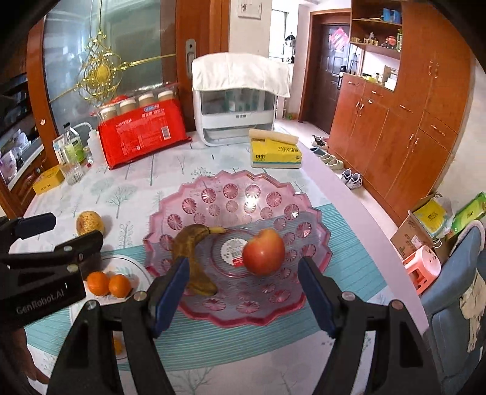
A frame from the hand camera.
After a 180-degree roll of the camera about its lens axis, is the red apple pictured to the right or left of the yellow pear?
Left
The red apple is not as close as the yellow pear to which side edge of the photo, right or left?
Left
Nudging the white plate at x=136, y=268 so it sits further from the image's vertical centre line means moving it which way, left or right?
Left
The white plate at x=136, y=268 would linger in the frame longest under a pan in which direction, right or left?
Left
